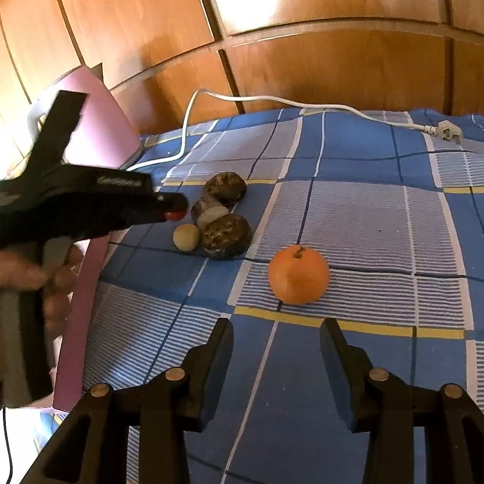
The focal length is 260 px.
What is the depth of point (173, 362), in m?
0.162
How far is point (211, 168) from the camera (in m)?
0.326
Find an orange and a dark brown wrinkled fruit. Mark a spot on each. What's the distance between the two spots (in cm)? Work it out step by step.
Orange: pixel (297, 272), depth: about 15.9 cm
Dark brown wrinkled fruit: pixel (226, 237), depth: about 20.7 cm
Gap in the image plane: about 5.8 cm
Depth gap = 20.7 - 15.9 = 4.8 cm
Distance = sqrt(gap in the image plane^2 + depth gap^2) = sqrt(5.8^2 + 4.8^2) = 7.5 cm
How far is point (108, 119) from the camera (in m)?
0.347
